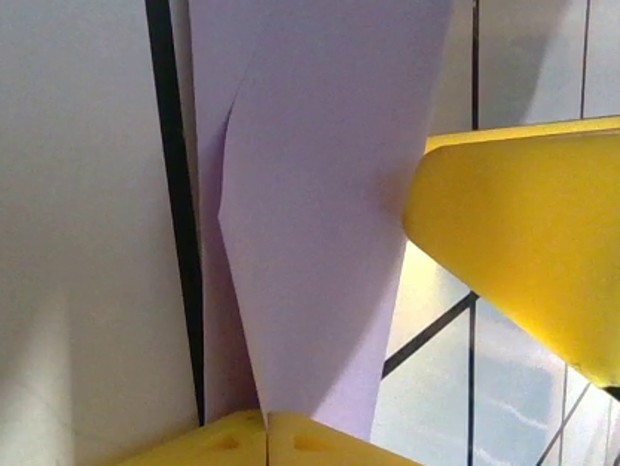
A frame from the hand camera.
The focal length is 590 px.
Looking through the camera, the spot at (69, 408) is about 7.1 centimetres away.
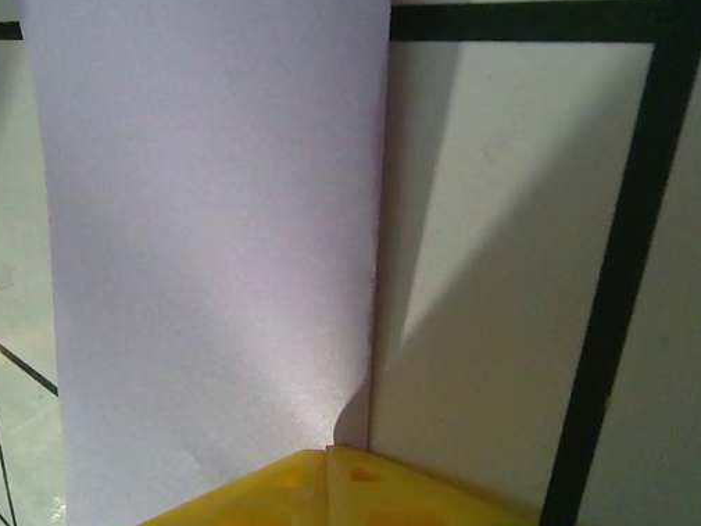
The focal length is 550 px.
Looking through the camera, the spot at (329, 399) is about 9.0 centimetres away.
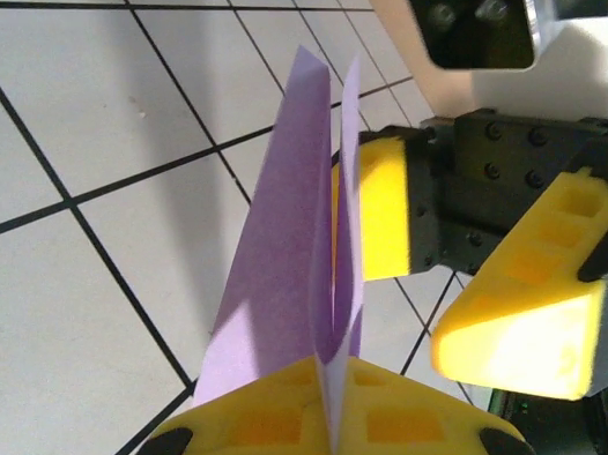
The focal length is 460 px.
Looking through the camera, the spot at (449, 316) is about 11.0 centimetres away.
